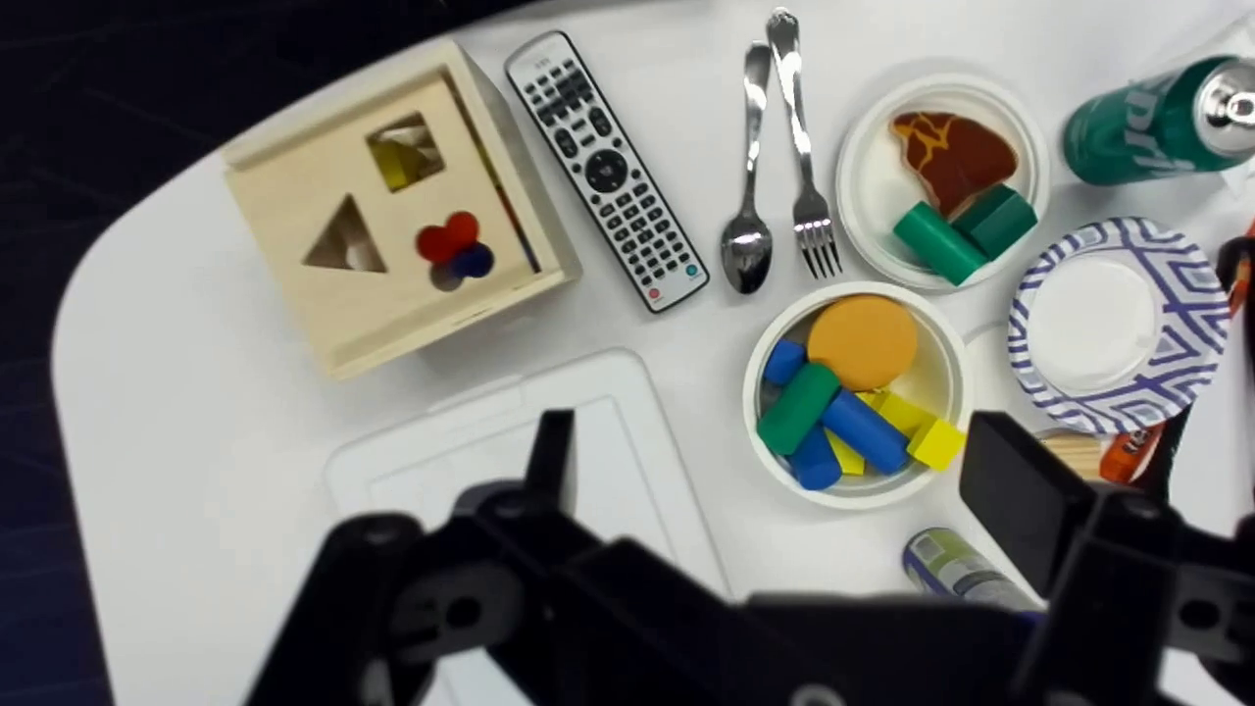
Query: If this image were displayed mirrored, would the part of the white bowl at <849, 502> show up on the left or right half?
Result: Left
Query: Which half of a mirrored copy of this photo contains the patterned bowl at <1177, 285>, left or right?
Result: Left
